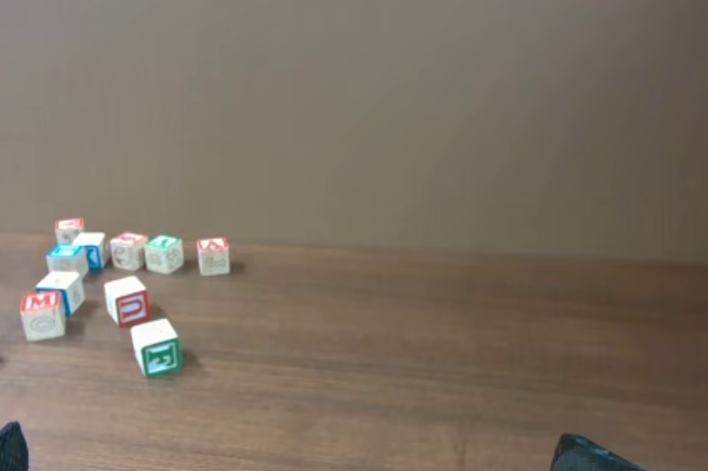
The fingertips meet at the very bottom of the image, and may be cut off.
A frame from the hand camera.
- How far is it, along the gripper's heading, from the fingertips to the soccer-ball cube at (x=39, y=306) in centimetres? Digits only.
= 32.5
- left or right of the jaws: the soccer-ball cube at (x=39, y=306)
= left
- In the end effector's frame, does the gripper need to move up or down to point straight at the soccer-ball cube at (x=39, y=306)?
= down
